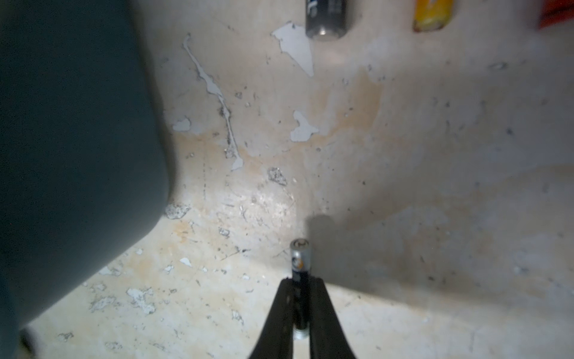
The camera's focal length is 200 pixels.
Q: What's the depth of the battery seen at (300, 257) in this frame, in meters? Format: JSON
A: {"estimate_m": 0.083}
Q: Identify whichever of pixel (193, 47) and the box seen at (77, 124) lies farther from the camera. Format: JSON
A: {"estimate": "pixel (193, 47)"}
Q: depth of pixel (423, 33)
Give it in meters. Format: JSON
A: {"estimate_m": 0.066}
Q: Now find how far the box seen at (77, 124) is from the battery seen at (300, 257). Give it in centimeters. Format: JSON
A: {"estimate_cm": 8.4}
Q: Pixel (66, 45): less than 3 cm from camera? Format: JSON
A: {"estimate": false}
